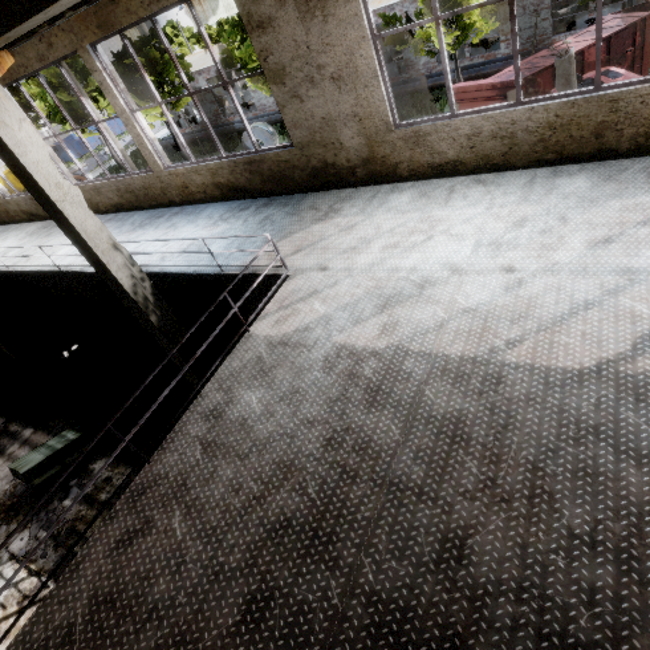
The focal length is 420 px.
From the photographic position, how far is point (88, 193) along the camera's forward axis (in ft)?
38.2

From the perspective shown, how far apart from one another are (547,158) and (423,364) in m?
3.92

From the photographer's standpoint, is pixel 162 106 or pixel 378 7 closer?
pixel 162 106

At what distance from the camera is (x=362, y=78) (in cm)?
612

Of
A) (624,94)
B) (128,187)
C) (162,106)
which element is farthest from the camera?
(128,187)

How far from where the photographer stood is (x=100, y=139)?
50.2m

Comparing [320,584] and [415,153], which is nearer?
[320,584]

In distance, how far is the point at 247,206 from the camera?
880 cm

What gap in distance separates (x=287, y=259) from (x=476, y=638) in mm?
5132

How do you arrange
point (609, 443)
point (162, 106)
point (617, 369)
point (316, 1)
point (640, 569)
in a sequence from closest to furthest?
point (640, 569), point (609, 443), point (617, 369), point (316, 1), point (162, 106)

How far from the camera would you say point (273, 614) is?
121 inches

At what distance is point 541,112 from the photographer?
5371mm

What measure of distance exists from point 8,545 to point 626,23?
74.4ft

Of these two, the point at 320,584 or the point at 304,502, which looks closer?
the point at 320,584

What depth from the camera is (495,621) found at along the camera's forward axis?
2578 millimetres

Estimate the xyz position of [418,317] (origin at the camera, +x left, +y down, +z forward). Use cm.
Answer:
(-103, -9, 461)

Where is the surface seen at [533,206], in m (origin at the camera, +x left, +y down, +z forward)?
(-2.74, -1.56, 5.30)

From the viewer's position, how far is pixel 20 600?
8.95m

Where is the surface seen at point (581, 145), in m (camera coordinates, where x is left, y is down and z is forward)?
(-3.51, -2.46, 5.45)

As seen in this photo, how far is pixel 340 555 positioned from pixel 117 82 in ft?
31.2

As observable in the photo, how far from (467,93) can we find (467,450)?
14453 mm

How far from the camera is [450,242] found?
17.7ft

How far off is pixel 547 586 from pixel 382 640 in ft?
3.42
